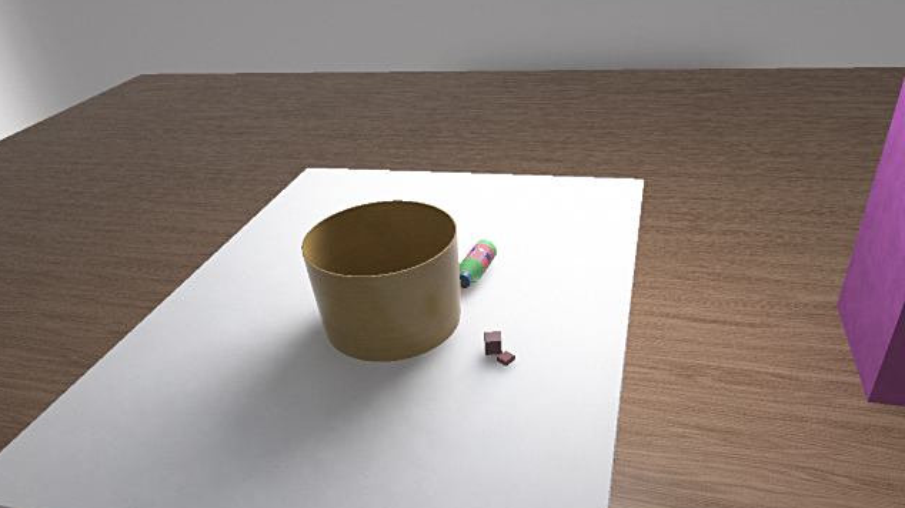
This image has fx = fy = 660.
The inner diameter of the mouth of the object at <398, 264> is 9.9 inches.
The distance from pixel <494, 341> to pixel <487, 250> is 10.5 inches.
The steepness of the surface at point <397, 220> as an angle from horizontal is 88°.
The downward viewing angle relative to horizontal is 30°.
